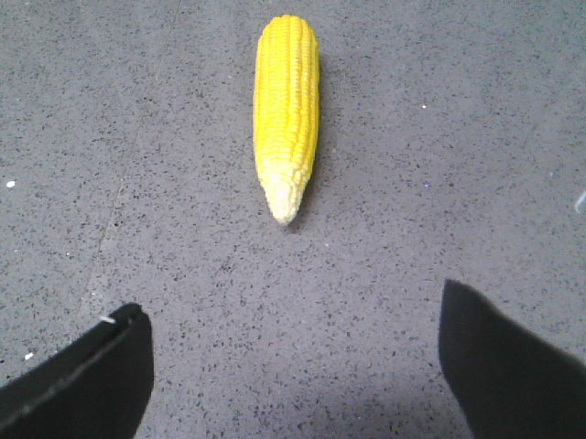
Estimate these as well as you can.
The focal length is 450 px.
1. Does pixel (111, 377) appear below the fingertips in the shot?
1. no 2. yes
2
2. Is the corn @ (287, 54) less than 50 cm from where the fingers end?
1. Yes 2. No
1
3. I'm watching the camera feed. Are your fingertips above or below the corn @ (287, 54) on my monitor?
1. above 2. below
2
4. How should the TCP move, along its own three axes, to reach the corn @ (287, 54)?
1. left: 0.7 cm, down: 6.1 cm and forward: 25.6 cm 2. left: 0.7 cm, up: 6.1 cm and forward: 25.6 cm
2
